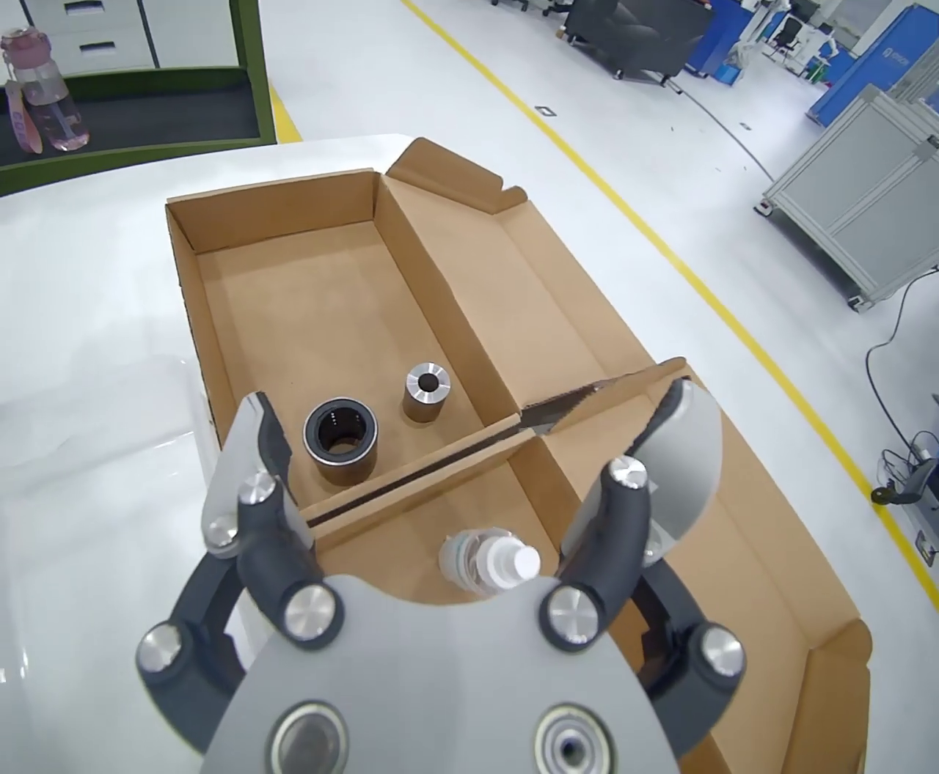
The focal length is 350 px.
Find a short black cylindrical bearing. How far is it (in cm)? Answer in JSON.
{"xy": [340, 431], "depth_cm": 27.6}
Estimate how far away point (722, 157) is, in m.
2.504
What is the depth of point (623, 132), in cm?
221.9
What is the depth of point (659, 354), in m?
1.293
